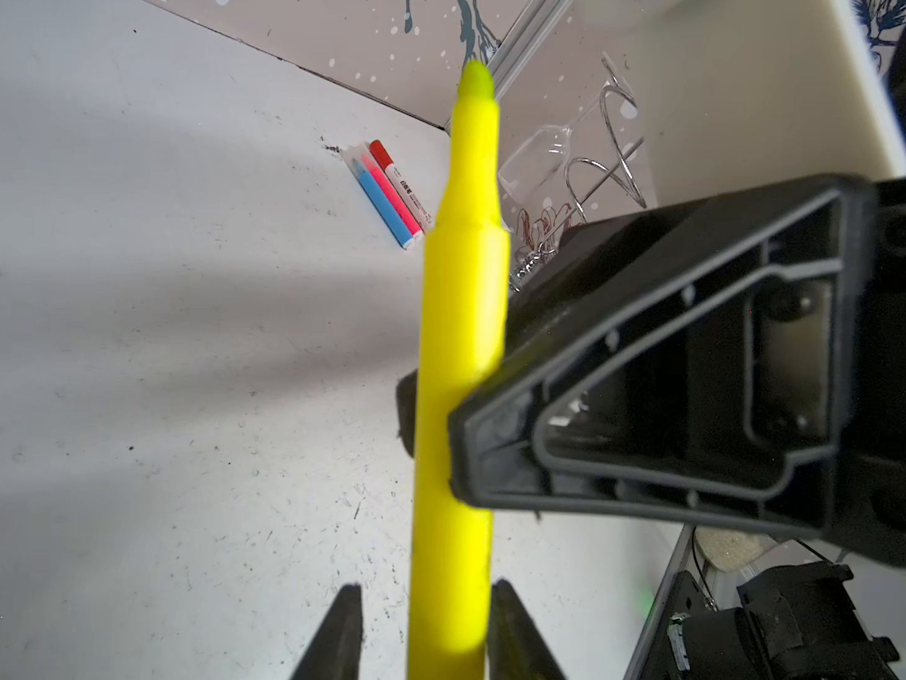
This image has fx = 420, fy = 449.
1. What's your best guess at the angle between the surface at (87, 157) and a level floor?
0 degrees
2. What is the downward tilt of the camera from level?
32 degrees
